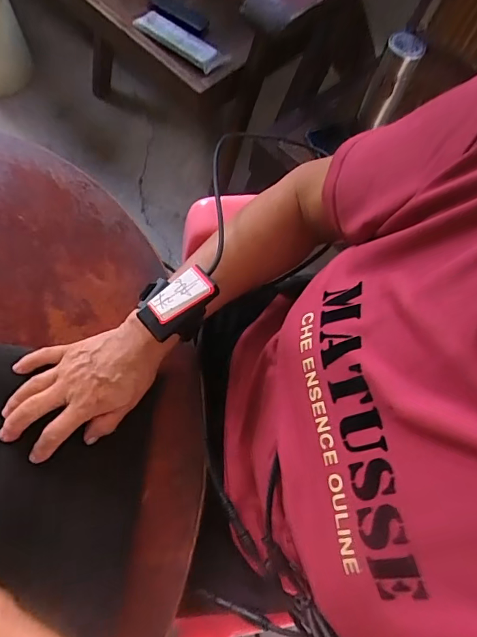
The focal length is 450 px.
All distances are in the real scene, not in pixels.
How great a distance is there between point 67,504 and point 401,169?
15.70 inches

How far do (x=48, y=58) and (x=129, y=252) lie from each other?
3.278 feet

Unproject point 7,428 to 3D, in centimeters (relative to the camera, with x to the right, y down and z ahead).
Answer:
(-20.8, 9.9, 40.4)

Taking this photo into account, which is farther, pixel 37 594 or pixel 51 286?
pixel 51 286

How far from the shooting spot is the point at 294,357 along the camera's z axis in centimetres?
32.7

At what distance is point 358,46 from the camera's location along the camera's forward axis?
80.1cm

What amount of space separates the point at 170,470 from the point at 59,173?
37.1 centimetres

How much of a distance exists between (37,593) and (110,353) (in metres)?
0.208

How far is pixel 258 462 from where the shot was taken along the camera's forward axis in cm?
40.0

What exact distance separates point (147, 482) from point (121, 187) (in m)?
0.840

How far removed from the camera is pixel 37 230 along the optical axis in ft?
1.709

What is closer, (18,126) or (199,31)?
(199,31)

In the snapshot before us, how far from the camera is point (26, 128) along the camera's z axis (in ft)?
3.729

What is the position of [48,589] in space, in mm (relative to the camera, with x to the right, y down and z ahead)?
(-161, 229, 378)

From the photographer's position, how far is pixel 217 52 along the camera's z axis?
0.851 m

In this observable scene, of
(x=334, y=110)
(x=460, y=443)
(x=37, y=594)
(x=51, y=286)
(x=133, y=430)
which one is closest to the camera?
(x=460, y=443)

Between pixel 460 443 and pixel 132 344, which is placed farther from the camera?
pixel 132 344

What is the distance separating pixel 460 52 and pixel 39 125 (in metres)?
0.968

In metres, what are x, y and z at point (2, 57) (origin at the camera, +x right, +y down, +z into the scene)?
(-0.588, -0.649, 1.112)

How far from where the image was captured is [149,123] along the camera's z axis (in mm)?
1217

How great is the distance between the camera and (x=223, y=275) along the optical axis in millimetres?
420

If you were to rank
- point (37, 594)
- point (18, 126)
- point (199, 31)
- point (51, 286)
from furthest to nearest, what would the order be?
point (18, 126) > point (199, 31) > point (51, 286) > point (37, 594)

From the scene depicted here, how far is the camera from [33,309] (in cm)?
48.6
